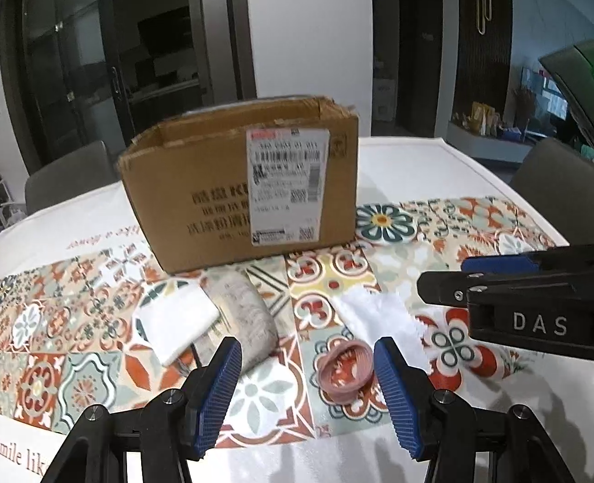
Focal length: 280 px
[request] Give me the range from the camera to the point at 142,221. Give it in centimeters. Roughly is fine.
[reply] 26 centimeters.
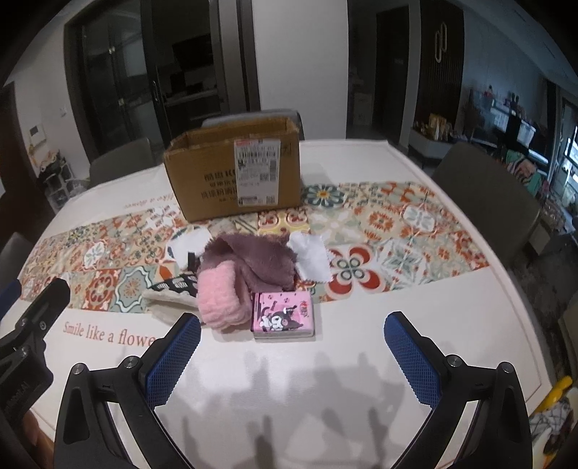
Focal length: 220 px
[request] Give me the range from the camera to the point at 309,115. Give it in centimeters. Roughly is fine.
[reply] 130 centimeters.
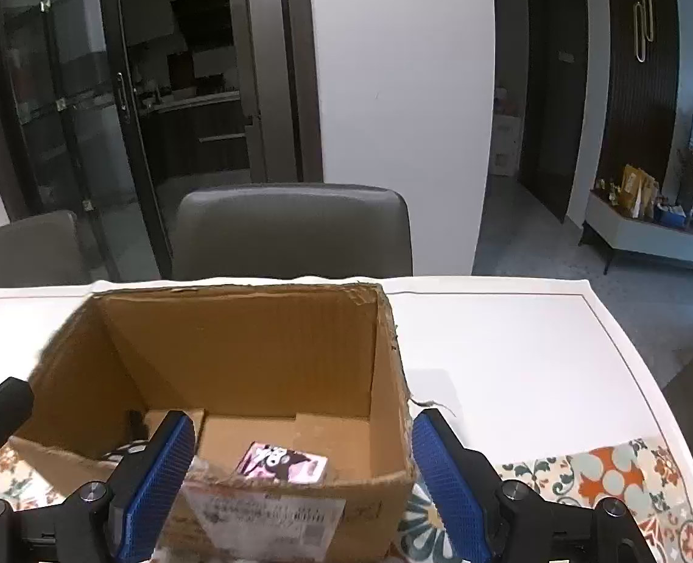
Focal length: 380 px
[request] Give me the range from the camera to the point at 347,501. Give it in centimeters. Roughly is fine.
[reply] 14 centimeters.
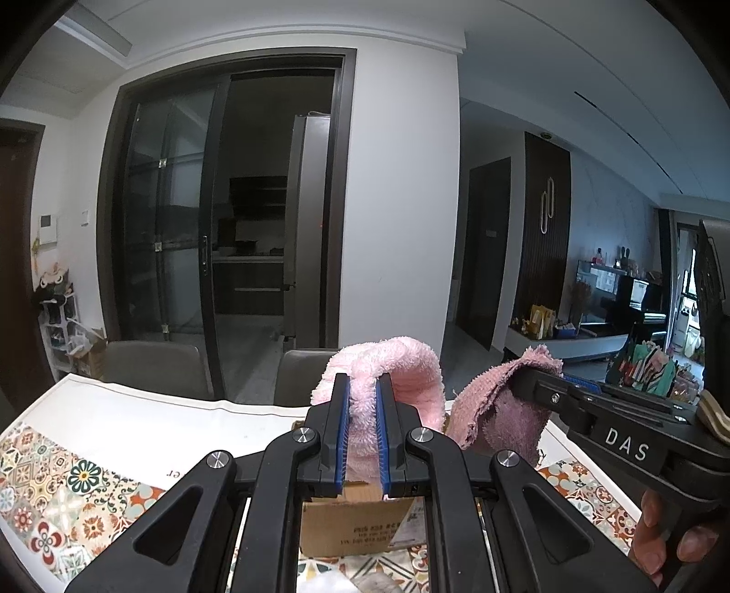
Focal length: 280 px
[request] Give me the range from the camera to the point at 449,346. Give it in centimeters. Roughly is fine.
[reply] 288 centimeters.
